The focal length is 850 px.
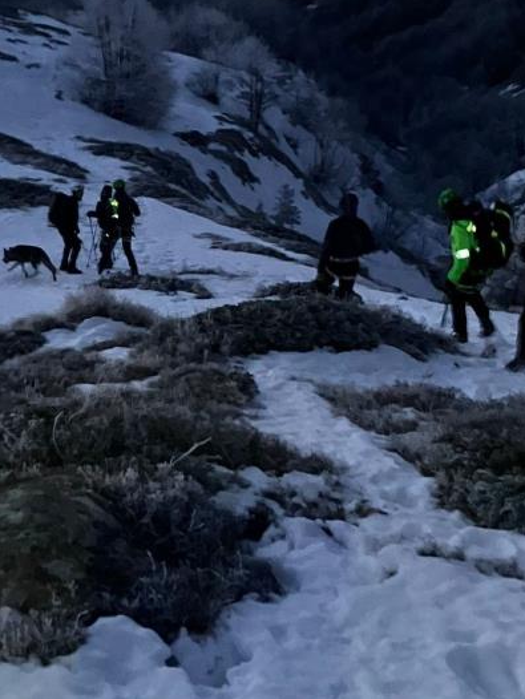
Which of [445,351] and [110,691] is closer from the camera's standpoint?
[110,691]

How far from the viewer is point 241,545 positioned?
17.9 ft

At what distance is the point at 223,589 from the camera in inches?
192

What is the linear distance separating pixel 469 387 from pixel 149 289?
27.2 ft

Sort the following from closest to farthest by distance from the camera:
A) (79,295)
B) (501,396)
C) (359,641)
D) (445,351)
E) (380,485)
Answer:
(359,641) → (380,485) → (501,396) → (445,351) → (79,295)

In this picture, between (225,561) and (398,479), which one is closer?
(225,561)

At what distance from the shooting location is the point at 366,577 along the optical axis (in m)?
5.36

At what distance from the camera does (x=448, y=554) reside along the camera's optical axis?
5.71 m

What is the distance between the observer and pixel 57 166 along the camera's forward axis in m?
35.9

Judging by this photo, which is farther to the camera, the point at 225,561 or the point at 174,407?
the point at 174,407

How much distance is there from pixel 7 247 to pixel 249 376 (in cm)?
1530

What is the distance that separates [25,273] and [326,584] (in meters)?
16.4

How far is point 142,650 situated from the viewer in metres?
4.20

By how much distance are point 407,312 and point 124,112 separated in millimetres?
45931

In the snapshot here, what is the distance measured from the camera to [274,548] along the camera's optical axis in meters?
5.57

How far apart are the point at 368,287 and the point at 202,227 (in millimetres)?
8513

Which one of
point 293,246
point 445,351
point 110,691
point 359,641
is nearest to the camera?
point 110,691

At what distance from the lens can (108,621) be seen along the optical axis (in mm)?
4304

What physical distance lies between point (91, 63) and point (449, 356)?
175ft

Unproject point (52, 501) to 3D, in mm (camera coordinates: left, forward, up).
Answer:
(1223, 5022, -871)

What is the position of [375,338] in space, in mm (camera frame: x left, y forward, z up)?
(-1507, 11761, 182)

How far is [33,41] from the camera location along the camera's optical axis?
6916 centimetres

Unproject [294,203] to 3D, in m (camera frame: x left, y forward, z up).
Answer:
(-2.23, 59.97, 10.34)
